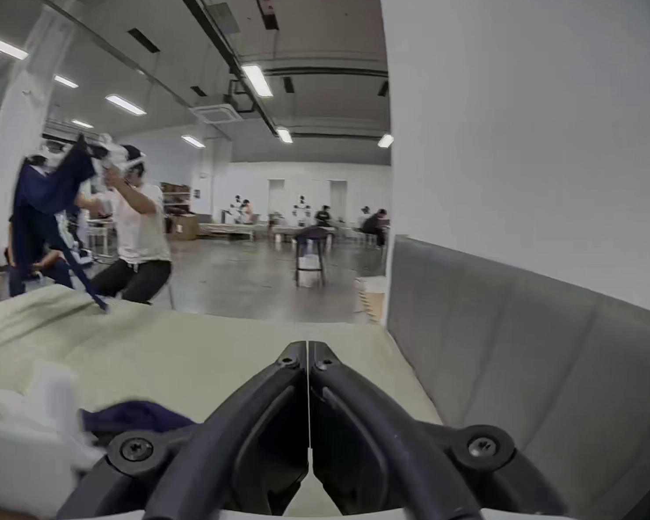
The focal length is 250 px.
> Compute the depth of point (x=130, y=240) in camera coordinates. Tell me briefly.
In camera coordinates, point (x=130, y=240) has a depth of 118 cm.
> Compute the depth of point (x=154, y=293) in camera coordinates. Tell me briefly.
In camera coordinates, point (x=154, y=293) has a depth of 122 cm.
> Compute the depth of point (x=167, y=278) in camera coordinates. Tell me briefly.
In camera coordinates, point (x=167, y=278) has a depth of 138 cm.
> Compute the depth of point (x=217, y=120) in camera coordinates. Tell me briefly.
In camera coordinates, point (x=217, y=120) has a depth of 522 cm.
